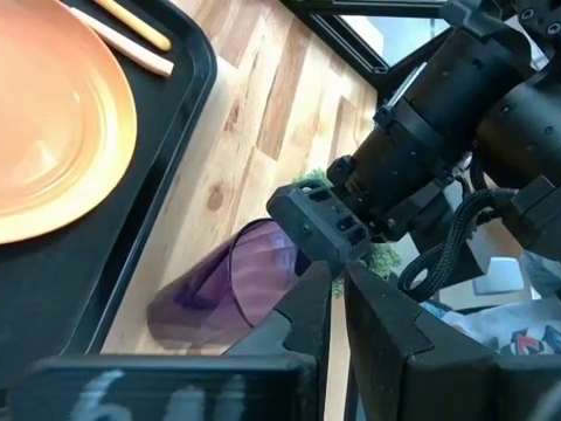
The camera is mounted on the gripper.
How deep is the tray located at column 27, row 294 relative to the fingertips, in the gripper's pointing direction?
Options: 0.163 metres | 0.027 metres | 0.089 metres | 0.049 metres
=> 0.163 metres
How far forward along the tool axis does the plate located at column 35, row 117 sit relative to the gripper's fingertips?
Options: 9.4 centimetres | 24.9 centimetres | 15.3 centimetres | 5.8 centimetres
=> 24.9 centimetres
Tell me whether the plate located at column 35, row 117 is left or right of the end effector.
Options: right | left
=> left
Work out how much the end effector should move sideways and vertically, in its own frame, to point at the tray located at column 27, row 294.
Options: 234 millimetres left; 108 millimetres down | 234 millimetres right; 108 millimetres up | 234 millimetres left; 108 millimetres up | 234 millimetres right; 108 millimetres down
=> 234 millimetres left; 108 millimetres down
